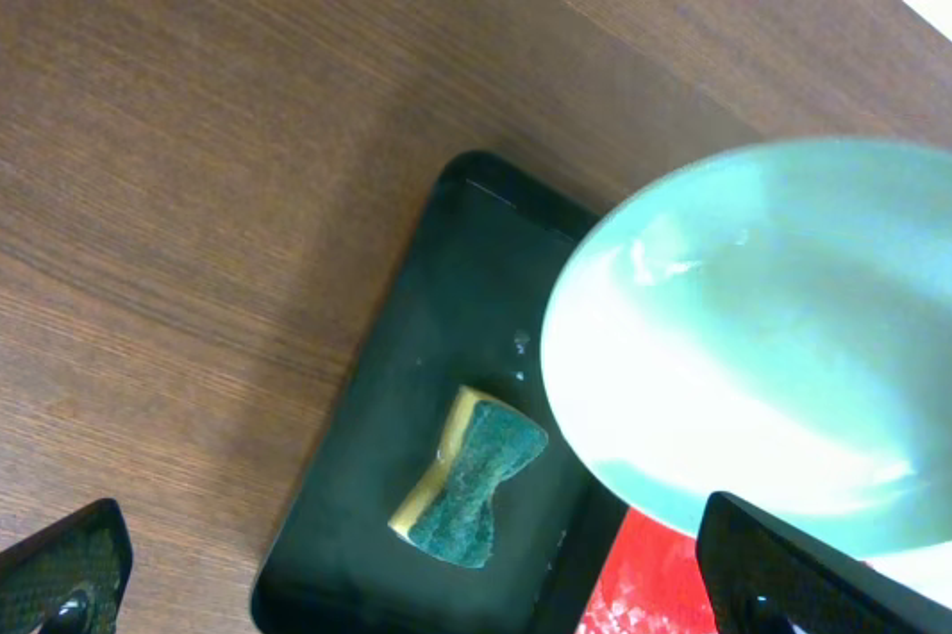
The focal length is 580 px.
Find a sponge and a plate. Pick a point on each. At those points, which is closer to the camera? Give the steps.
Sponge: pixel (470, 481), depth ≈ 32.2 cm
Plate: pixel (774, 340), depth ≈ 23.2 cm
Compare the depths: 23.2 < 32.2
Closer to the camera: plate
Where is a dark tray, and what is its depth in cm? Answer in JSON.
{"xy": [383, 411], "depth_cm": 33.0}
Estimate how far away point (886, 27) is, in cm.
43.2
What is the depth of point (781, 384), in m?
0.241
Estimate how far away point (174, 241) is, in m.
0.296
